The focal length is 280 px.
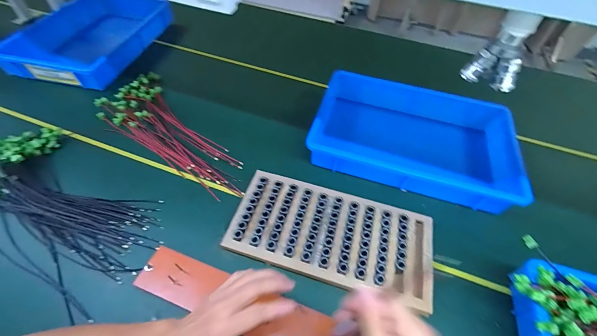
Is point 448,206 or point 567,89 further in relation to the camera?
point 567,89

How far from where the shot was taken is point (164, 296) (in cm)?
44.0

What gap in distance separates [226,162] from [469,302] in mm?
521

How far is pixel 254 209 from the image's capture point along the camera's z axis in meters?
0.515

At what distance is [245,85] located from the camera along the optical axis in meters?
0.818

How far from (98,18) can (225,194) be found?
776 mm

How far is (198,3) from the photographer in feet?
0.956

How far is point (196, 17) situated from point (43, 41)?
408mm

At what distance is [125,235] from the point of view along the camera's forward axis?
492 mm

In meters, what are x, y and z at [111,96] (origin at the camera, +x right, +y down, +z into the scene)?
(-0.458, -0.175, 0.673)

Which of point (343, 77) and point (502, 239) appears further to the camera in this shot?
point (343, 77)

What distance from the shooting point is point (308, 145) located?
1.852 ft

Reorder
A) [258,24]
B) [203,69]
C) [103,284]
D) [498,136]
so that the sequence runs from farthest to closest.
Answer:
[258,24] > [203,69] > [498,136] > [103,284]

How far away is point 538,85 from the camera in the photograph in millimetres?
893

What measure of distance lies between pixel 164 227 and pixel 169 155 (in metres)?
0.173

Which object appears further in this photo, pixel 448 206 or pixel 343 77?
pixel 343 77

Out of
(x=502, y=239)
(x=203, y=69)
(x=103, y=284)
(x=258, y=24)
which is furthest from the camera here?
(x=258, y=24)

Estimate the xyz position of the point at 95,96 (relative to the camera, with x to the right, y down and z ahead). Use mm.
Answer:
(-501, -176, 679)

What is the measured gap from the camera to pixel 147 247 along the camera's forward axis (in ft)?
1.585

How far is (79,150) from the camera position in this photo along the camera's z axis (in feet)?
1.935

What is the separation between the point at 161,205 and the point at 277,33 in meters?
0.845

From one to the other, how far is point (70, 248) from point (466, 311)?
0.664 meters

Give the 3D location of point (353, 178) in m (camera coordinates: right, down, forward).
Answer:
(0.122, 0.024, 0.610)
